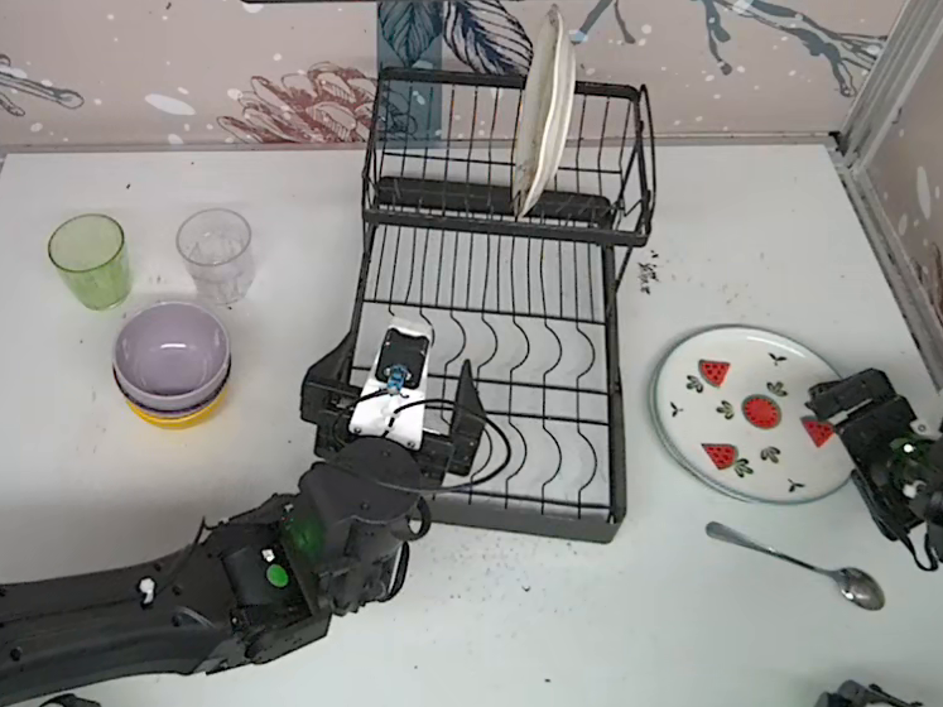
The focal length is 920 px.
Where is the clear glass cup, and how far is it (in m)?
(215, 243), 1.085 m
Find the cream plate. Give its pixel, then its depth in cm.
(545, 126), 76.6 cm
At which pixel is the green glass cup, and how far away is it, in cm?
(88, 250), 102.7 cm
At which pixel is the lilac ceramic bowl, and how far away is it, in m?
(174, 357), 0.952 m
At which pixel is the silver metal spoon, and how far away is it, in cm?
(861, 586), 86.7 cm
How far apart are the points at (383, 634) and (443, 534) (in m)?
0.109
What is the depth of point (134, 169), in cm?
123.0
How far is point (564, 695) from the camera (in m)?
0.819
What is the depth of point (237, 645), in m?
0.549
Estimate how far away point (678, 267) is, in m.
1.111
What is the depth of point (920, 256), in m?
1.135
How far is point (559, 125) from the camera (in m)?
0.777
